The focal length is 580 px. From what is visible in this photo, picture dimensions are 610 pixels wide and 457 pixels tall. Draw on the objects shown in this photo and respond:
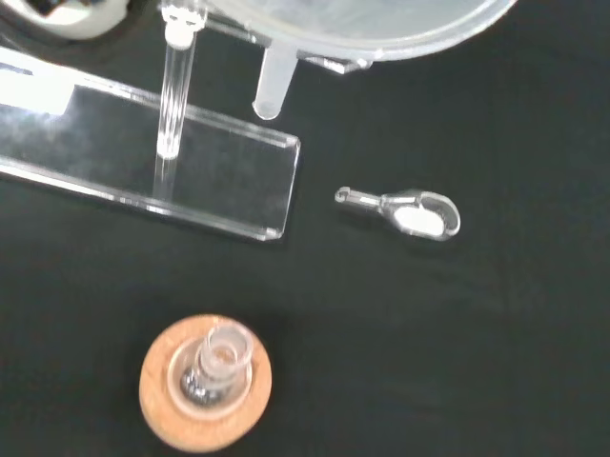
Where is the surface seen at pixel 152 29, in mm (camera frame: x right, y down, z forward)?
(-130, -168, 492)

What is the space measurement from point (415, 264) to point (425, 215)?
1.73 inches

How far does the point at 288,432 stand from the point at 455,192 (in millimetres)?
253

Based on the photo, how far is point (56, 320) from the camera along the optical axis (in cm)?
36.9

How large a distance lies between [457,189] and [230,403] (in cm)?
27.7

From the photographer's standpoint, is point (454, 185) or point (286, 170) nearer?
point (286, 170)

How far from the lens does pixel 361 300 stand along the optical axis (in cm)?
43.7

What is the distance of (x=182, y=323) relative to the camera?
36.5cm

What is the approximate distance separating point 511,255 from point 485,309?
0.200 ft

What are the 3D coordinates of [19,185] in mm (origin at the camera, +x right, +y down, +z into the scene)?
(-196, -30, 401)

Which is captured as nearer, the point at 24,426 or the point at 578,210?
the point at 24,426

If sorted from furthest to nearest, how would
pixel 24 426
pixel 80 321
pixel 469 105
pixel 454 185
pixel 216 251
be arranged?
pixel 469 105 → pixel 454 185 → pixel 216 251 → pixel 80 321 → pixel 24 426

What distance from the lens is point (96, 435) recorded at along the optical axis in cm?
34.7

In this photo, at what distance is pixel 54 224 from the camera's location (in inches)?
15.59

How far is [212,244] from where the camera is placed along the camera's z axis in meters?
0.422

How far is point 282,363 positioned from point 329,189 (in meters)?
0.149

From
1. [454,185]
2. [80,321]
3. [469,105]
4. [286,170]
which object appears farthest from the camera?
[469,105]

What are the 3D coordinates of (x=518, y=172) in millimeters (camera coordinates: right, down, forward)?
(195, -53, 543)

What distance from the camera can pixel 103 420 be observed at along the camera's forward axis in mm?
352

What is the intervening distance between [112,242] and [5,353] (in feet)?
0.312

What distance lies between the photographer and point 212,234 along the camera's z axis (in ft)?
1.396

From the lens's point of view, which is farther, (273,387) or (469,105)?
(469,105)

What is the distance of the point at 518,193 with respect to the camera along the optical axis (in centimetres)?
53.1
